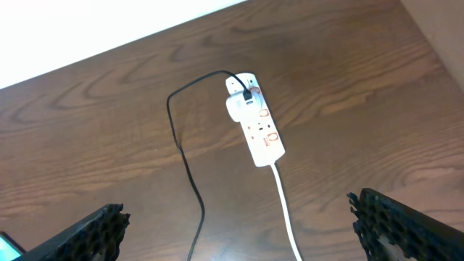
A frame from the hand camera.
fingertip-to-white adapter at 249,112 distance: 0.377 metres
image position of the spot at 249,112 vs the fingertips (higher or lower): higher
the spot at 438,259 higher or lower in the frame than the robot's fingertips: lower
